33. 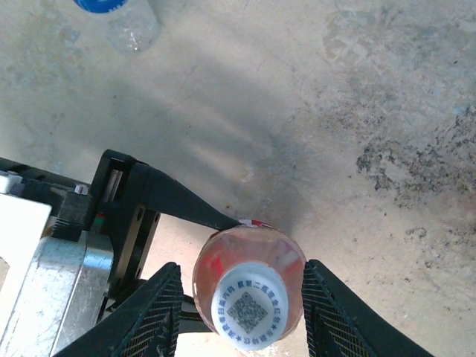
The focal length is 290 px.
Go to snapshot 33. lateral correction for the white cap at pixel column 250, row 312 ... Right 0.3 cm
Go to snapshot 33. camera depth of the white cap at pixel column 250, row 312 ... 11.0 cm
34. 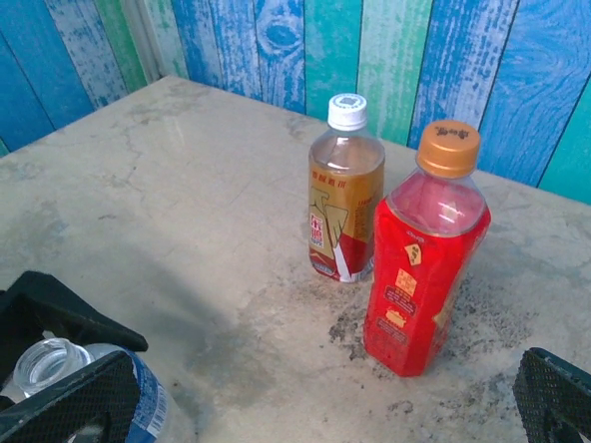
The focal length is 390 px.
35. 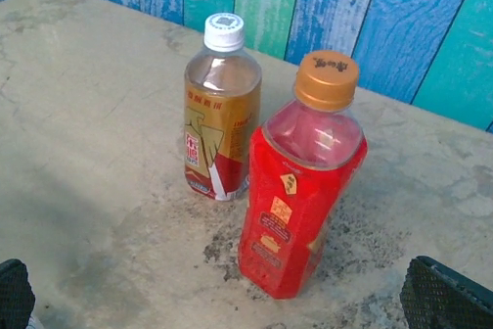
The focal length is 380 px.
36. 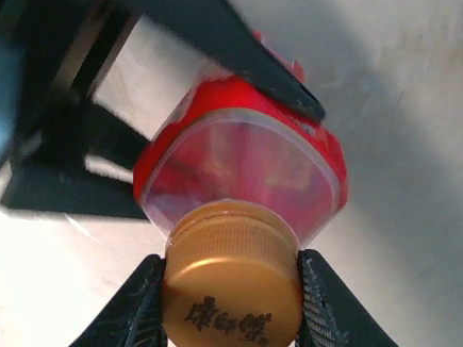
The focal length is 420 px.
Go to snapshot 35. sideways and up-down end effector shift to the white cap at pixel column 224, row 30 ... Right 0.6 cm, up 1.9 cm
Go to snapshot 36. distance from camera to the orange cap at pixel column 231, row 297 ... 7.5 cm
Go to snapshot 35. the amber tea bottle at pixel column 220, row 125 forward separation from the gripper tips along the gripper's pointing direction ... 22.3 cm
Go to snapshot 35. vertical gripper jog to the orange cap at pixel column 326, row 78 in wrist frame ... Up 1.7 cm
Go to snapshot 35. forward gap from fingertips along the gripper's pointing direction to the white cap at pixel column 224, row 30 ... 21.8 cm
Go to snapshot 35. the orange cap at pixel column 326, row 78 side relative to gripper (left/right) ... Right
